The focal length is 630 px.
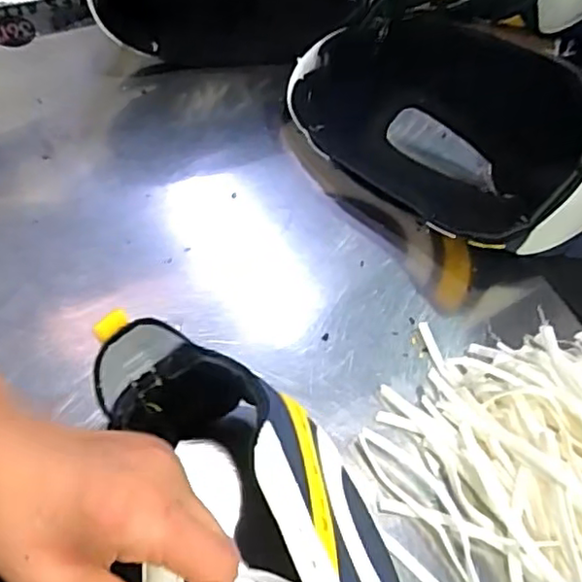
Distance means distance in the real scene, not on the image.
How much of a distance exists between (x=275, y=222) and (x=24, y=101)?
21.7 centimetres

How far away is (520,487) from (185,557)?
208 mm

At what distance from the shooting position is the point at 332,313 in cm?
41.9

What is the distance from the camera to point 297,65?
506 millimetres

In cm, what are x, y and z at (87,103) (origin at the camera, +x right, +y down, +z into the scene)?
(-15.6, -14.3, 48.2)

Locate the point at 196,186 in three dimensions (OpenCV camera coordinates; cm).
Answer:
(-7.0, -7.6, 46.2)

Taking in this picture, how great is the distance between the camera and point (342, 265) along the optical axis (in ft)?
1.452

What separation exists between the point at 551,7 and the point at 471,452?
0.410 m

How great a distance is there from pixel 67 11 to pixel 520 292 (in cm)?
44.3

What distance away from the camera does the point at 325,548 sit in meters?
0.272

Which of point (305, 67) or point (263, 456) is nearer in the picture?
point (263, 456)

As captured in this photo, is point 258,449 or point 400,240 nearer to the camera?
point 258,449

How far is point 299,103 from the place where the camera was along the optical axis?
0.506 meters

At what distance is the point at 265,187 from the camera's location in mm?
467

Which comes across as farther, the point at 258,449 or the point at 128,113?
the point at 128,113

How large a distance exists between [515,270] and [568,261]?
3.7cm

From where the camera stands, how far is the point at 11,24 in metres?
0.524

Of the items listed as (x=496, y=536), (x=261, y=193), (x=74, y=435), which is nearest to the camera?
(x=74, y=435)

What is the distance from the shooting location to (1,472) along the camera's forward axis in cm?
22.4

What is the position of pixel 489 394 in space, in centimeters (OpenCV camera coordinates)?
(11.6, 6.2, 37.6)

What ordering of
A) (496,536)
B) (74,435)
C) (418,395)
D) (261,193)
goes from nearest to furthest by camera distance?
(74,435) < (496,536) < (418,395) < (261,193)

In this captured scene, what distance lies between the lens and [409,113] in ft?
1.685

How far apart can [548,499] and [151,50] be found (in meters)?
0.431
